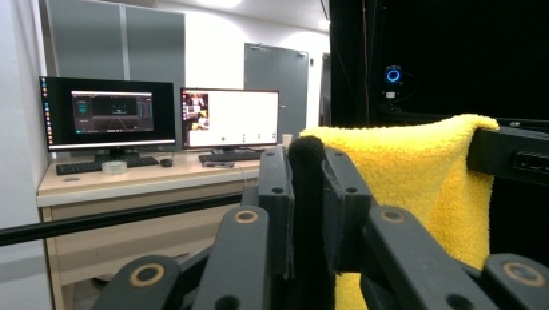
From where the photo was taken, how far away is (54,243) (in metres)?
1.141

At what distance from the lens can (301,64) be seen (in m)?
5.379

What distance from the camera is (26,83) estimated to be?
1071 mm

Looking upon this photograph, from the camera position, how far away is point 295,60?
17.406ft

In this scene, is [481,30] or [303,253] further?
[481,30]

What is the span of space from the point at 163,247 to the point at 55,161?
69.6 cm

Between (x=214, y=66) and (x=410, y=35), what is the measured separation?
3.665m

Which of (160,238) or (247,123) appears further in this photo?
(247,123)

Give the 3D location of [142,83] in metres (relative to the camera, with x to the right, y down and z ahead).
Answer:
(-0.718, -0.388, 1.565)

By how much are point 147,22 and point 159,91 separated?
461 mm

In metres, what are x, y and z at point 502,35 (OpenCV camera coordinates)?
(0.835, -0.437, 1.056)

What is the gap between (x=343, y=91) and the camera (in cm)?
141.6

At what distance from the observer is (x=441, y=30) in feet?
4.021

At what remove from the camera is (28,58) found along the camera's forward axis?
1.172 meters

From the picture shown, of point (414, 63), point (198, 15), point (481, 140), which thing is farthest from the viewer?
point (198, 15)

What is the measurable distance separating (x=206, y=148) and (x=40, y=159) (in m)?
0.804

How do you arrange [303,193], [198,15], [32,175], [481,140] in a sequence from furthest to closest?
[198,15], [32,175], [481,140], [303,193]

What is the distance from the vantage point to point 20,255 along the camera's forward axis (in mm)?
1067

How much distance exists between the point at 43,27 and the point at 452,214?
6.660 ft

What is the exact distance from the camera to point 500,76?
108.2cm

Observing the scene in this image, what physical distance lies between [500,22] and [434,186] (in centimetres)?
128.5

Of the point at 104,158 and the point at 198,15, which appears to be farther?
the point at 198,15

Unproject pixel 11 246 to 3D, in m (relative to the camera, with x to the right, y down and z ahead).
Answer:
(-0.961, 0.334, 1.047)
